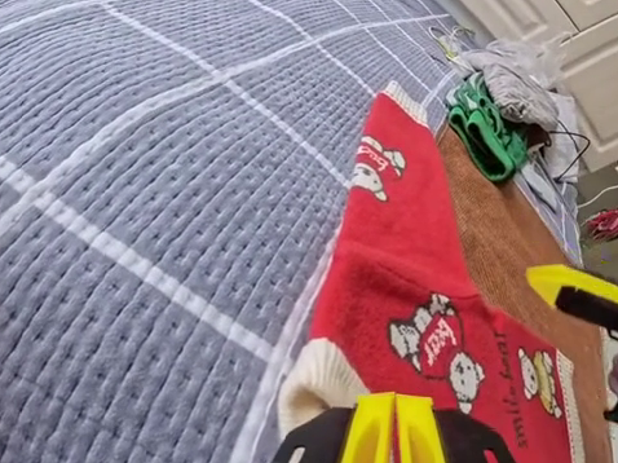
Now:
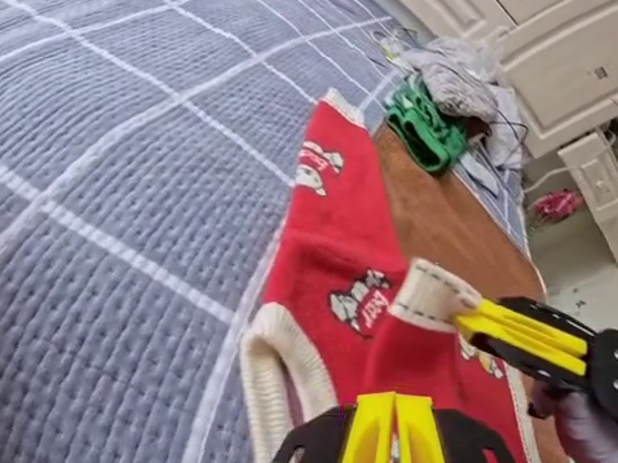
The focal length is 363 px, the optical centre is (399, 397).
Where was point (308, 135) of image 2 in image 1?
[366, 129]
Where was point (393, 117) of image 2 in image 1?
[456, 117]
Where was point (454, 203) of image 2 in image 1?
[516, 217]
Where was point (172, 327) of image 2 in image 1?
[193, 367]
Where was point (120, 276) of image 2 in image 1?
[128, 295]
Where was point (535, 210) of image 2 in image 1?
[588, 226]
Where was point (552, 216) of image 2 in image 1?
[606, 234]
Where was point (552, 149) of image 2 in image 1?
[610, 164]
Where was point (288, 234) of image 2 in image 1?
[343, 247]
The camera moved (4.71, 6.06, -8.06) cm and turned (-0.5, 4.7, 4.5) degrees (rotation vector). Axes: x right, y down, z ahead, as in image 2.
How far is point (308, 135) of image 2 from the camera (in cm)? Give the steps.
In image 1: (366, 129)
Lens distortion: too large to triangulate
Estimated depth ≈ 61.2 cm
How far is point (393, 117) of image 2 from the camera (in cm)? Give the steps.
In image 1: (456, 117)
Lens distortion: too large to triangulate
Estimated depth ≈ 88.2 cm
